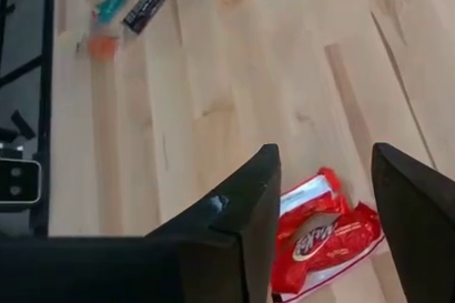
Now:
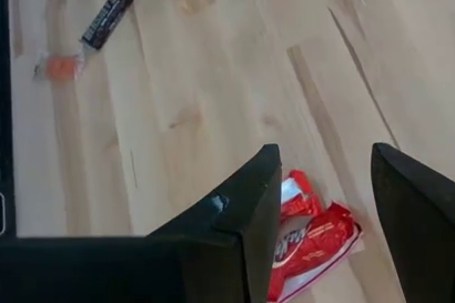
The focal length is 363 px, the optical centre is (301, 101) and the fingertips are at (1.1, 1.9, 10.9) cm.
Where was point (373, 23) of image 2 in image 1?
[414, 27]
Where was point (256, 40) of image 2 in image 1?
[294, 36]
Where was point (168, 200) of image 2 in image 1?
[197, 183]
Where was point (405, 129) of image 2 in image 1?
[438, 136]
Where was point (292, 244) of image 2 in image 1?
[318, 240]
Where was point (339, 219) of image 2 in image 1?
[366, 219]
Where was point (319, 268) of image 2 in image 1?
[341, 265]
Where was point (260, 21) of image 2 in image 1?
[299, 17]
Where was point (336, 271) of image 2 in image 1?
[358, 270]
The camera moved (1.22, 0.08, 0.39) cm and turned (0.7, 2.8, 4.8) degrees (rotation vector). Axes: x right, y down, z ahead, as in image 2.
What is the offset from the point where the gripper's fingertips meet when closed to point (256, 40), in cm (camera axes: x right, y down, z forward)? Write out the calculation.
Same point in image 1: (294, 36)
Lens distortion: small
Without the rotation = (294, 36) rotated by (-0.7, -2.8, -4.8) degrees = (271, 42)
Parallax in x = 271 - 256 = 15 px
Pixels from centre = 271 - 301 = -30 px
Depth = (focal length * move right - pixels from centre * move ahead) / parallax = (363 * 1.22 - (-30) * 0.39) / 15 = (442.86 - (-11.7)) / 15 = 454.56 / 15 = 30.3 cm
Right of the camera = (x - centre x) * depth / focal length = (256 - 301) * 30.3 / 363 = -3.8 cm
Down from the camera = (y - centre y) * depth / focal length = (40 - 101) * 30.3 / 363 = -5.1 cm
From the fingertips = (right, down, depth) - fingertips = (-3.8, -5.1, 30.3) - (1.1, 1.9, 10.9) = (-4.9, -7.0, 19.4) cm
Between the fingers? no
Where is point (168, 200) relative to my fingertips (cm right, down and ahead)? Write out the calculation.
Same point in image 1: (197, 183)
Lens distortion: small
Without the rotation = (197, 183) rotated by (-0.7, -2.8, -4.8) degrees = (185, 198)
Parallax in x = 185 - 168 = 17 px
Pixels from centre = 185 - 301 = -116 px
Depth = (focal length * move right - pixels from centre * move ahead) / parallax = (363 * 1.22 - (-116) * 0.39) / 17 = (442.86 - (-45.24)) / 17 = 488.1 / 17 = 28.7 cm
Right of the camera = (x - centre x) * depth / focal length = (168 - 301) * 28.7 / 363 = -10.5 cm
Down from the camera = (y - centre y) * depth / focal length = (200 - 101) * 28.7 / 363 = 7.8 cm
From the fingertips = (right, down, depth) - fingertips = (-10.5, 7.8, 28.7) - (1.1, 1.9, 10.9) = (-11.6, 5.9, 17.8) cm
Between the fingers? no
